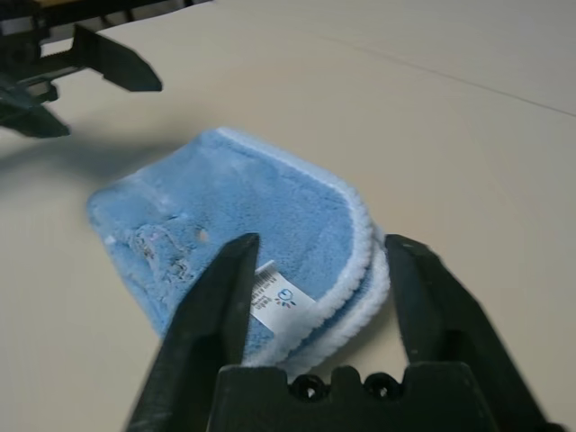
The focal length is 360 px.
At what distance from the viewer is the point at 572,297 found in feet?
0.582

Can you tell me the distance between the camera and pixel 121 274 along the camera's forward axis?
7.80 inches

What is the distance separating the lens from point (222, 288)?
0.089m

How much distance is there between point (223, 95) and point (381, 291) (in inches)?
10.82

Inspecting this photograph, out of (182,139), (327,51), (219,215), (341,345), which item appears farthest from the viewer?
(327,51)

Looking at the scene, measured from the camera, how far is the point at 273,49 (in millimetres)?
458

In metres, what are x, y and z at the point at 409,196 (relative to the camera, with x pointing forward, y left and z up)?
(0.237, -0.085, 0.013)

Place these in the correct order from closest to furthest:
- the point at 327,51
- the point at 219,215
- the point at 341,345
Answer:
the point at 341,345
the point at 219,215
the point at 327,51

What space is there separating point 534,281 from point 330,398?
17.6 centimetres

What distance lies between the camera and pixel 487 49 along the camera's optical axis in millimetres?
427

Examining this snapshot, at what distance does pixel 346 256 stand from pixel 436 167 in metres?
0.132

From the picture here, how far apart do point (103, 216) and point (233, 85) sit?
22.4 centimetres

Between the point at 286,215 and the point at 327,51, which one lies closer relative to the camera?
the point at 286,215

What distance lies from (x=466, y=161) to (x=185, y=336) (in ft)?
0.833

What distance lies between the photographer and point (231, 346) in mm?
85

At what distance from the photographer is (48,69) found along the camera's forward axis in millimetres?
232

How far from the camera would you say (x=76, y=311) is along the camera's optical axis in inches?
7.42

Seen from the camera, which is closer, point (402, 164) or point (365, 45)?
point (402, 164)

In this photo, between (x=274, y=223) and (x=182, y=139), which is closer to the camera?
(x=274, y=223)

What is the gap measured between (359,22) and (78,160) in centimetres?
44.1

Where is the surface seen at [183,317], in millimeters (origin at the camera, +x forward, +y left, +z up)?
(81, 23, -23)

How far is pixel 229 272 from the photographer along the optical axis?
95 mm

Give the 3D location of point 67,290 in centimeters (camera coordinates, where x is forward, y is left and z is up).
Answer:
(19.9, 12.2, -4.2)
